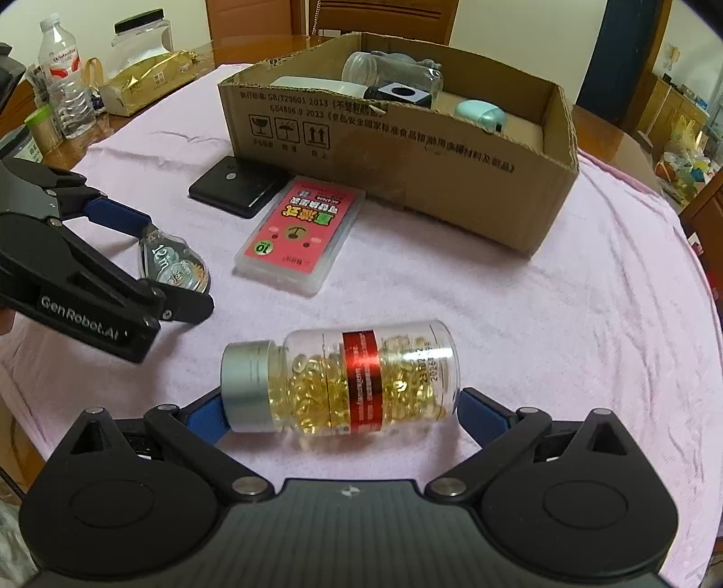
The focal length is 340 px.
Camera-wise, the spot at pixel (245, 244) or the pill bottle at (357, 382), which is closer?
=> pill bottle at (357, 382)
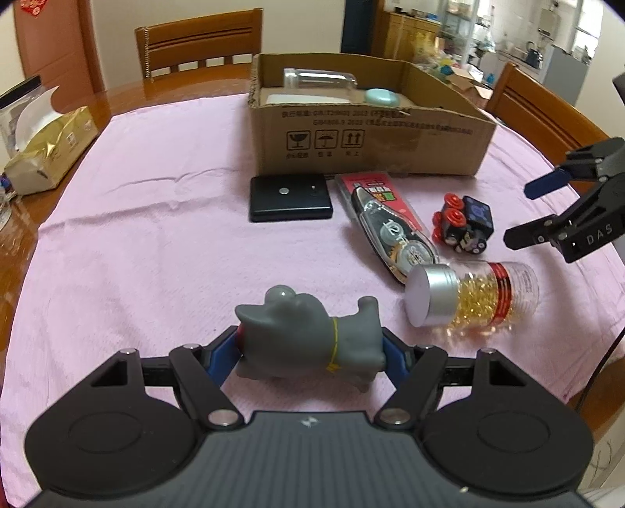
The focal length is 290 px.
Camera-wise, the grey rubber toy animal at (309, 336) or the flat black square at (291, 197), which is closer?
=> grey rubber toy animal
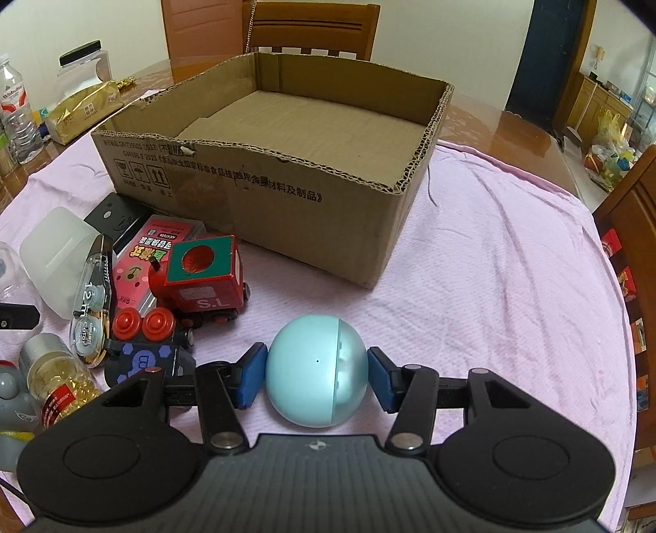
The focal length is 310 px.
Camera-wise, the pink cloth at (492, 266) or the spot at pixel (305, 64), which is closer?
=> pink cloth at (492, 266)
